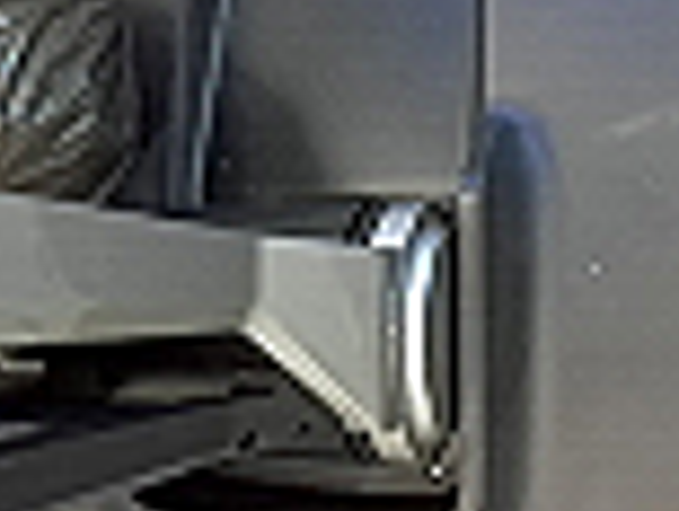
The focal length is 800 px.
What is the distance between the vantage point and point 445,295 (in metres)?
0.339

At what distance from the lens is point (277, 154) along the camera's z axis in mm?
392

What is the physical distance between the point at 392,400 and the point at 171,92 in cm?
19.4

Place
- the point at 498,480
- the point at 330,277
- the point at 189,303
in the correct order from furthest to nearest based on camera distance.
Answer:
the point at 498,480 > the point at 330,277 > the point at 189,303

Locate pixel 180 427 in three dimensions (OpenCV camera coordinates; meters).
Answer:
(-0.046, 0.052, 0.244)

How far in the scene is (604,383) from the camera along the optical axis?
35.5 cm

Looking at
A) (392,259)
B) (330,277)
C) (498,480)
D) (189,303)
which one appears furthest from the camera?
(498,480)

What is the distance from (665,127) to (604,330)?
0.327 ft

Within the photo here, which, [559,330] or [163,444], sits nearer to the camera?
[163,444]

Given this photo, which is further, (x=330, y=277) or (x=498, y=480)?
(x=498, y=480)

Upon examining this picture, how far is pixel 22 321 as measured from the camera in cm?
18.9

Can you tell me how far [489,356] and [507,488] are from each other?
6.2cm

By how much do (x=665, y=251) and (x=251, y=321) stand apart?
205mm

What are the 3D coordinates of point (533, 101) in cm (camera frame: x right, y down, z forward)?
(9.5, -7.6, 38.2)

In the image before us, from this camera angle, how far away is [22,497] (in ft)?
0.645

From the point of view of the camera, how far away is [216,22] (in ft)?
1.389

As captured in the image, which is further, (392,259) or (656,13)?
(656,13)

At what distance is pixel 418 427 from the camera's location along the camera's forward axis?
336 mm

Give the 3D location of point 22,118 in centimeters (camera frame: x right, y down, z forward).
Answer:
(-12.4, -5.4, 33.6)

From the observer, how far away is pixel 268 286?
0.258 m

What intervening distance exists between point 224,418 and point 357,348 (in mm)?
60

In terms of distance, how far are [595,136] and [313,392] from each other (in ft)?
0.611

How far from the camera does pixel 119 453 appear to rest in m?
0.220
